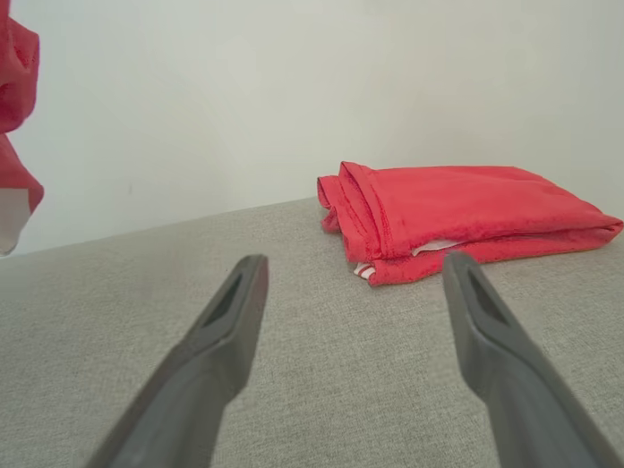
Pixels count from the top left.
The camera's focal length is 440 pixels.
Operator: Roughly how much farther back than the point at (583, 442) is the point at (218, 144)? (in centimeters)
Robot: Around 55.7 cm
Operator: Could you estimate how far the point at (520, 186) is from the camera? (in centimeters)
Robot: Around 36.0 cm
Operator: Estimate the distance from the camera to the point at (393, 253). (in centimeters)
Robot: Around 30.2 cm
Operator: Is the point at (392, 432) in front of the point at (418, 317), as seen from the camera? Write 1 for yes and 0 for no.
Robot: 1
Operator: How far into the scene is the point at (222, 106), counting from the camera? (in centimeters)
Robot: Around 59.4 cm
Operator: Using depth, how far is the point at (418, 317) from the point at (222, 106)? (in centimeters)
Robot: Around 43.2 cm
